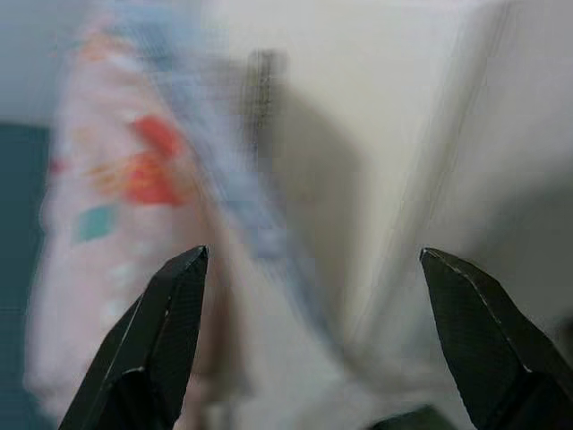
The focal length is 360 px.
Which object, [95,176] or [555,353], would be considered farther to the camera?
[95,176]

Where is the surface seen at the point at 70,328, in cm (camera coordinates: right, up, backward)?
(-12.7, -6.8, -21.5)

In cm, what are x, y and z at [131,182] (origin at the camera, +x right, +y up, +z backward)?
(-13.2, 2.6, -31.2)

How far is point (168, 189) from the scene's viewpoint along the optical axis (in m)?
0.316

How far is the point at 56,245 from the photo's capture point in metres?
0.261

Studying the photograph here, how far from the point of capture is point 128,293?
23.3cm

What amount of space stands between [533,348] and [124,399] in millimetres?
77

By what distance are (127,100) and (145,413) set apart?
39.9 cm

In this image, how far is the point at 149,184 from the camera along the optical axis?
314 mm

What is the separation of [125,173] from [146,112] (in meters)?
0.083

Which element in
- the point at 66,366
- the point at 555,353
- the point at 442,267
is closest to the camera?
the point at 555,353

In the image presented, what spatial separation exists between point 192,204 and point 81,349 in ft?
0.456

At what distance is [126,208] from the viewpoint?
28.8 centimetres

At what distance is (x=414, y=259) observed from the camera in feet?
0.338

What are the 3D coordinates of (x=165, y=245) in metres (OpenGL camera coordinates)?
(-0.089, -0.024, -0.271)

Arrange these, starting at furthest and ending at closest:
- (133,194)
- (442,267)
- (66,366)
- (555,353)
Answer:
(133,194) > (66,366) > (442,267) > (555,353)

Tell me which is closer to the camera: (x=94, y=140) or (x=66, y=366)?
(x=66, y=366)

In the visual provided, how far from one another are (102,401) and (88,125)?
0.378 m

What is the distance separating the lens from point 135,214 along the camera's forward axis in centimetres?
28.5

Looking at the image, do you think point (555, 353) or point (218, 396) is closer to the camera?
point (555, 353)

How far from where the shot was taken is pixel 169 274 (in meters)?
0.089

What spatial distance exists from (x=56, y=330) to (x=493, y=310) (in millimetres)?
234

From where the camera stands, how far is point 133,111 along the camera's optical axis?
0.388 m
